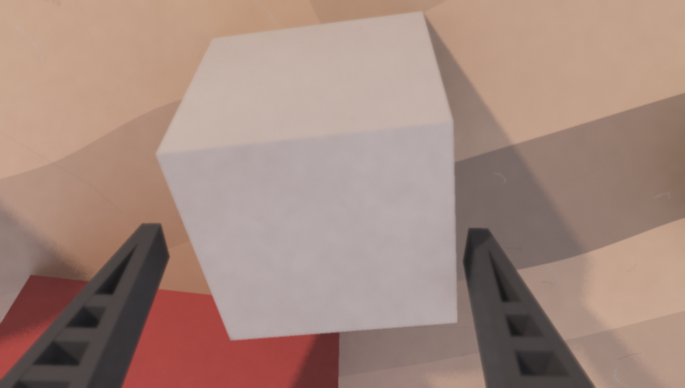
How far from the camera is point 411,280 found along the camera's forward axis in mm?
120

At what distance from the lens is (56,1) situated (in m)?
0.138

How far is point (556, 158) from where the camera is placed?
0.539 feet

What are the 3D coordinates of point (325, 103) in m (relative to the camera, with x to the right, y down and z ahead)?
(-0.003, -0.017, 0.108)

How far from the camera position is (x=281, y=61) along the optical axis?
0.126 metres

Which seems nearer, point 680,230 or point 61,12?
point 61,12

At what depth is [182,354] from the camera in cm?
18.1

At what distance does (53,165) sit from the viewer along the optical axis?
168 mm

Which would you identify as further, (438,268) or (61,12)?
(61,12)

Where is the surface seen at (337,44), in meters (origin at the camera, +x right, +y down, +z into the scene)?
(-0.001, -0.034, 0.130)

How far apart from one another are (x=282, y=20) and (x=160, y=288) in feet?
0.355

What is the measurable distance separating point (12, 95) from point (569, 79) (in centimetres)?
14.9

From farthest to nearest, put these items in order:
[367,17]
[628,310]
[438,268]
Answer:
1. [628,310]
2. [367,17]
3. [438,268]

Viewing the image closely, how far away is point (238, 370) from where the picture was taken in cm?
17.9

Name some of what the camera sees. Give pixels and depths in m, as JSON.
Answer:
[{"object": "block", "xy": [319, 178], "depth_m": 0.104}]

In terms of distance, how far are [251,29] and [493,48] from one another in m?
0.061

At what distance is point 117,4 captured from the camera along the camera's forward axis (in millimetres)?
139

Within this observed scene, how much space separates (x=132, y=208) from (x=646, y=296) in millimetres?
177
